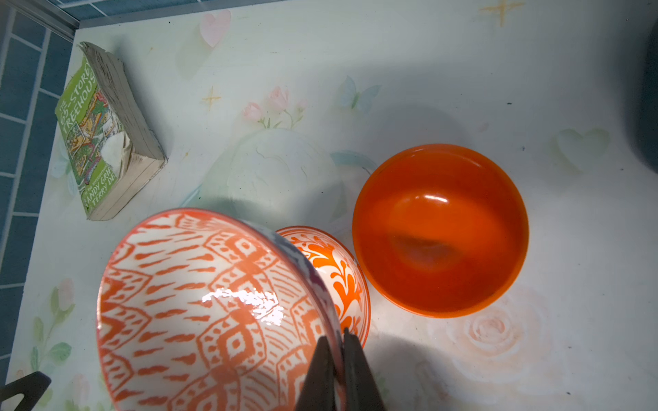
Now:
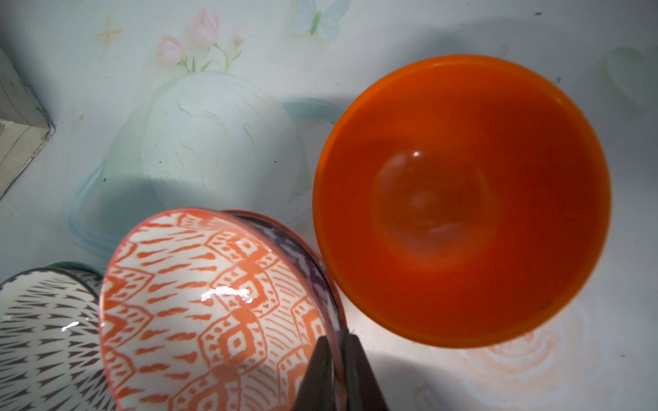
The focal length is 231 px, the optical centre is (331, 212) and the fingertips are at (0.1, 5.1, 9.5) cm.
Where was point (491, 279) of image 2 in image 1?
[466, 280]
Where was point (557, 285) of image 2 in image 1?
[499, 282]
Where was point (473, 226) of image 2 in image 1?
[455, 246]
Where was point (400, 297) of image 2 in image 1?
[405, 289]
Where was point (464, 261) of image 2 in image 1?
[448, 269]
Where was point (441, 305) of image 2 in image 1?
[431, 295]
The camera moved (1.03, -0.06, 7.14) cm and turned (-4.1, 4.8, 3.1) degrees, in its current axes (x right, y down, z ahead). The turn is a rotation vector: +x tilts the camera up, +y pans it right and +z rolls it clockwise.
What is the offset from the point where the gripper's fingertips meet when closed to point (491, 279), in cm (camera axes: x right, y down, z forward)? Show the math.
Same point in image 1: (466, 280)
Lens distortion: small
Corrected for the turn = (466, 280) rotated by (4.1, -4.8, -3.1) degrees = (442, 253)
Shift in x = 442 - 491 = -49 px
Pixels from centre = 442 - 331 = 111 px
Depth = (focal length × move right - pixels from centre × move ahead) / shift = (231 × 1.03 - 111 × 7.14) / (-49) = (237.93 - 792.54) / (-49) = -554.61 / (-49) = 11.3 cm
Right of the camera ≈ 7.8 cm
Down from the camera ≈ 3.0 cm
Offset = (right, down, depth) - fingertips = (7.8, 3.0, 11.3) - (0.1, 5.1, 9.5) = (7.7, -2.1, 1.8) cm
Is that point where the fingertips would close? no
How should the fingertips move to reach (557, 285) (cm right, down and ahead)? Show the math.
Same point in image 1: (499, 282)
Lens distortion: small
Corrected for the turn = (499, 282) rotated by (4.1, -4.8, -3.1) degrees = (471, 253)
Shift in x = 471 - 557 = -86 px
Pixels from centre = 471 - 331 = 140 px
Depth = (focal length × move right - pixels from centre × move ahead) / shift = (231 × 1.03 - 140 × 7.14) / (-86) = (237.93 - 999.6) / (-86) = -761.67 / (-86) = 8.9 cm
Right of the camera ≈ 8.7 cm
Down from the camera ≈ 2.6 cm
Offset = (right, down, depth) - fingertips = (8.7, 2.6, 8.9) - (0.1, 5.1, 9.5) = (8.6, -2.5, -0.6) cm
Is that point where the fingertips would close? no
